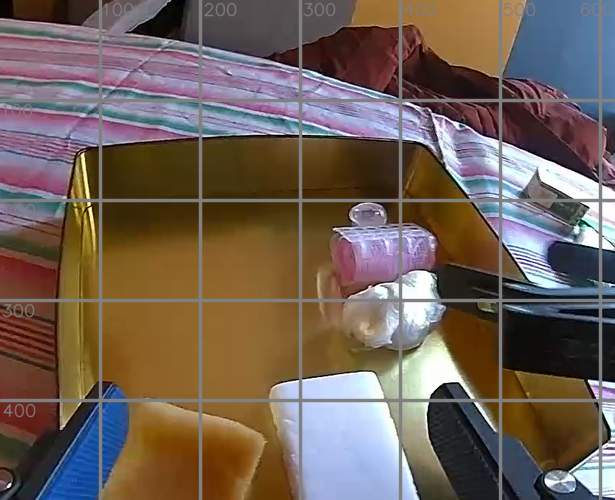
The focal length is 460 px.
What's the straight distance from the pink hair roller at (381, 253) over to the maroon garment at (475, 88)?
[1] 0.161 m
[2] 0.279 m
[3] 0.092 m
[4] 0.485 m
4
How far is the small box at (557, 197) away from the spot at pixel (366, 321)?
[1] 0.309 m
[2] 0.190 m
1
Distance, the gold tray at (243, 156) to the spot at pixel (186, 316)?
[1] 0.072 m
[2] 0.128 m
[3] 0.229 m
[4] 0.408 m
2
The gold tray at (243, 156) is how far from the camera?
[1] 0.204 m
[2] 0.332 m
2
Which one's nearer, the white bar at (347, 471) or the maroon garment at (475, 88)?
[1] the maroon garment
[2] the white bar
2
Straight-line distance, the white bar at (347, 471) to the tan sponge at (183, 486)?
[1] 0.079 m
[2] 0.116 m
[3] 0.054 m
1
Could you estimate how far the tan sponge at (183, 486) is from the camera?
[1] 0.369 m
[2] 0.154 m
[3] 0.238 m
2
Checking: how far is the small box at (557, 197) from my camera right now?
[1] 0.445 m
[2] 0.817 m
1
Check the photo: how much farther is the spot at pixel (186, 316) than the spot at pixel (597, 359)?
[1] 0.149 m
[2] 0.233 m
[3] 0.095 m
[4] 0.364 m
1
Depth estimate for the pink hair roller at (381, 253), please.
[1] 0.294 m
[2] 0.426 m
1
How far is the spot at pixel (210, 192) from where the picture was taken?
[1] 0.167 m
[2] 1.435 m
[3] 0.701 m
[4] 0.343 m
4
